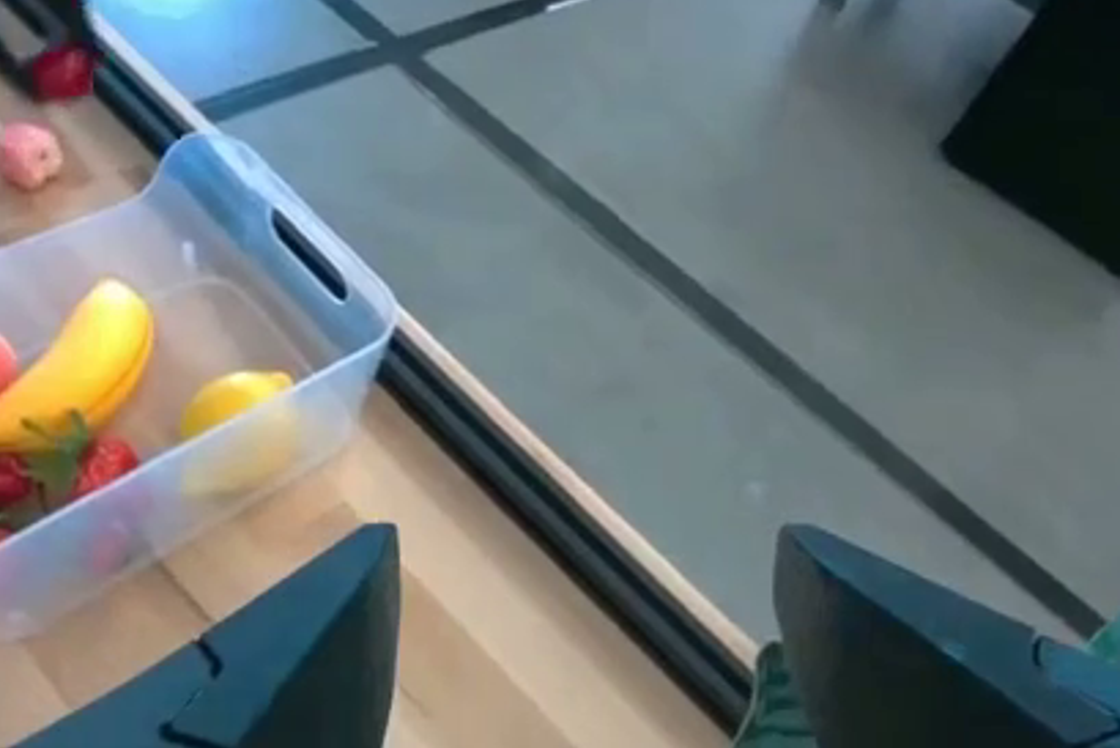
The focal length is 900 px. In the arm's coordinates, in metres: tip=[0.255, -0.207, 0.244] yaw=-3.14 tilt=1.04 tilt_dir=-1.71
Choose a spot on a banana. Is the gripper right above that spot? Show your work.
Banana: at (83, 376)
Where the gripper would land: below the image
Offset right in the image ≈ -0.147 m
Offset up in the image ≈ 0.178 m
Image right, in the arm's axes = (cos(yaw), sin(yaw)) = (cos(-3.14), sin(-3.14)) = (-1.000, -0.002)
Image up, in the arm's axes = (-sin(yaw), cos(yaw)) = (0.002, -1.000)
Move = offset right × image right + offset up × image up = -0.147 × (-1.000, -0.002) + 0.178 × (0.002, -1.000) = (0.147, -0.178) m
New position = tip + move = (0.255, -0.207) + (0.147, -0.178) = (0.402, -0.385) m
Length of the move = √(0.147² + (-0.178)²) = 0.231 m
Lined up (within 0.02 m)? 0.231 ≥ 0.02, so no
